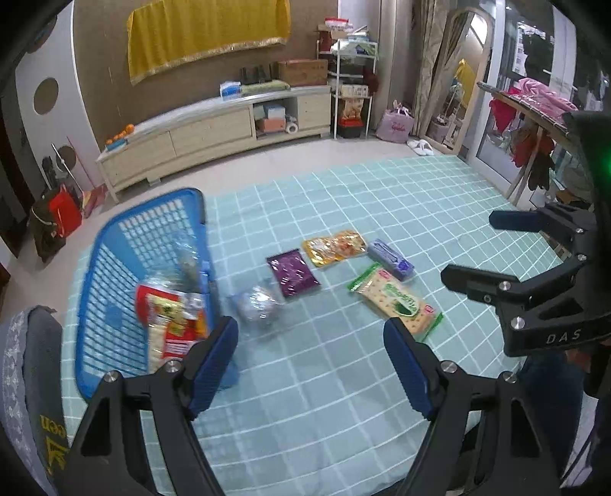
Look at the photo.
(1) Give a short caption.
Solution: Black grippers reach over packaged snacks and a blue plastic basket on a checked cloth in a lived-in room.
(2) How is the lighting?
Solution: Bright and fairly even
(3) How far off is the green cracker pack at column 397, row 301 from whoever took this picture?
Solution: Somewhere near 300 millimeters.
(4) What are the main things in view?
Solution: Snack packs, blue basket, checked cloth, grippers, low cabinet, mirror
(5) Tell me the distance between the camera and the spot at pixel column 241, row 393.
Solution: Looks like 235 millimeters.
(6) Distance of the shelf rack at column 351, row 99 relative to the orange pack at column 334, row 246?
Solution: Approximately 1577 millimeters.
